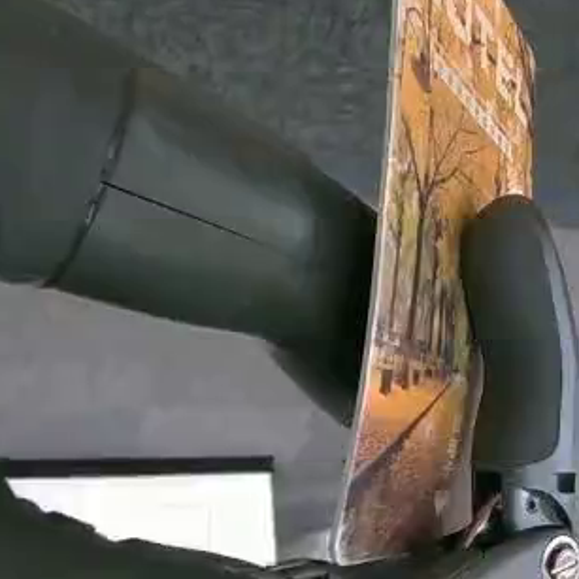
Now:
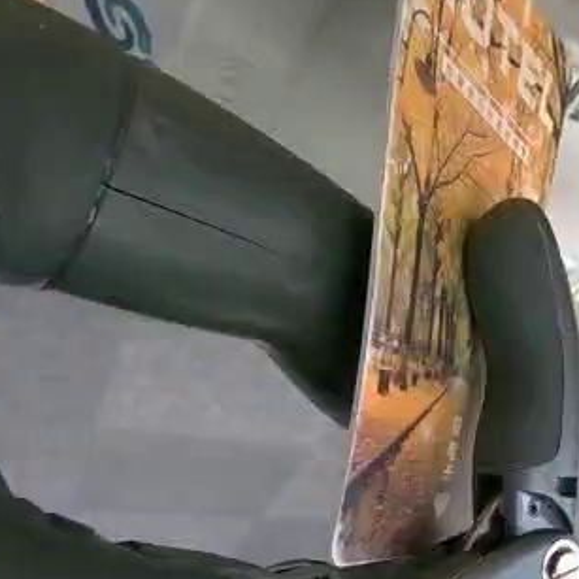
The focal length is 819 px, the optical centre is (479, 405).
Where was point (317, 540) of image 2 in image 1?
hidden
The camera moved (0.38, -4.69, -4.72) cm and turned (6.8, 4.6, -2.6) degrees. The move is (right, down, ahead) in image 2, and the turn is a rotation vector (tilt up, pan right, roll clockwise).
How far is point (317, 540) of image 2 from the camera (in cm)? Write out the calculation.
Match in image 1: hidden, so can't triangulate
Estimated depth: about 241.3 cm
